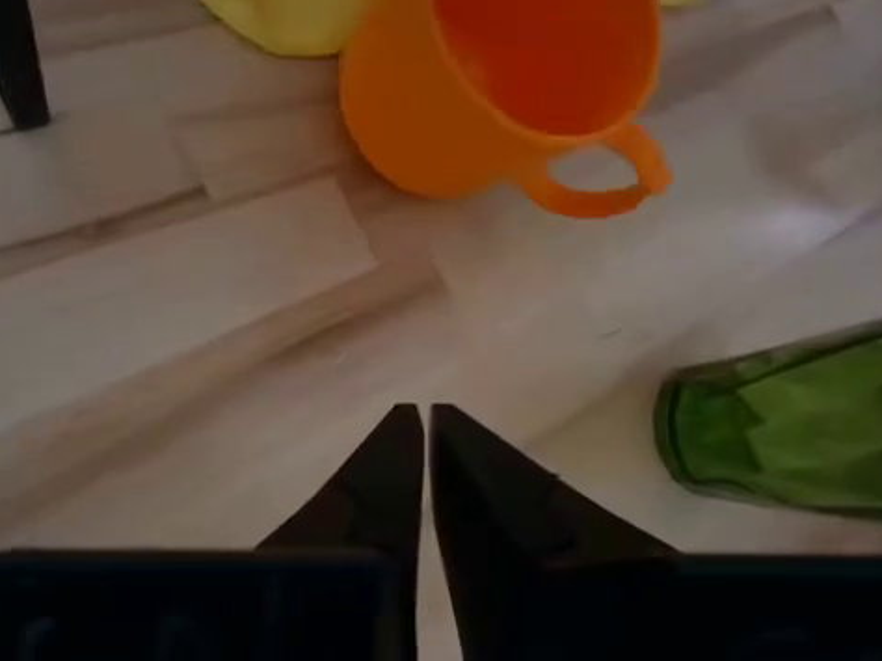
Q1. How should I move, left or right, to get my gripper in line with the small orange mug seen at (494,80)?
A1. right

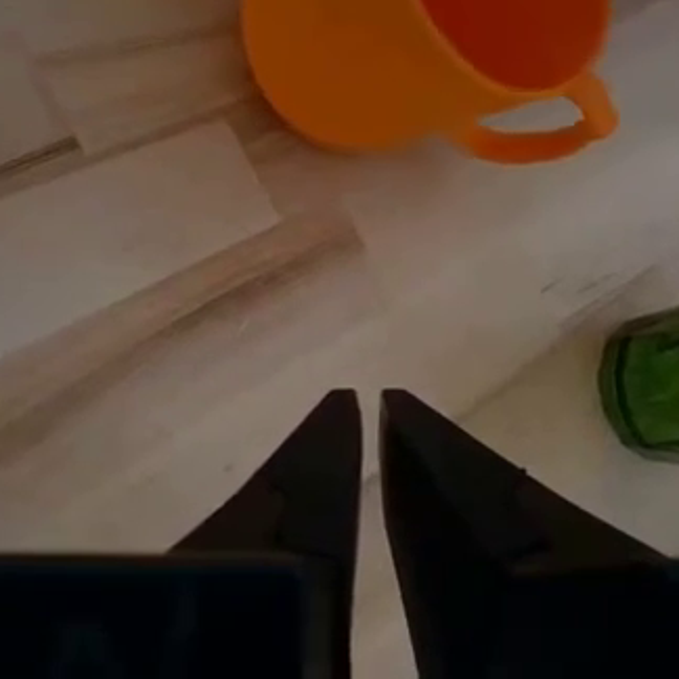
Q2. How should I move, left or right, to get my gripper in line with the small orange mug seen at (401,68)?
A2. right

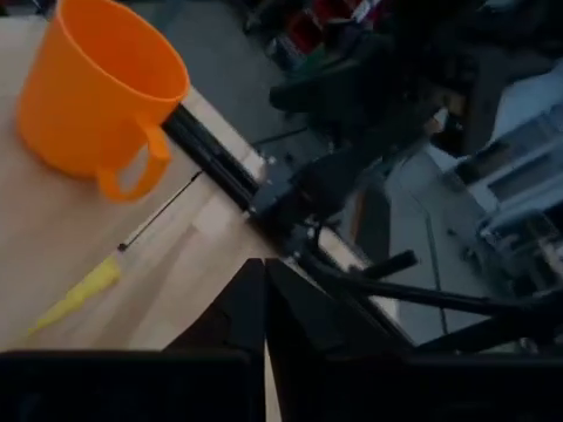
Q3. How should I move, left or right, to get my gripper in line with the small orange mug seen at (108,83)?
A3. left

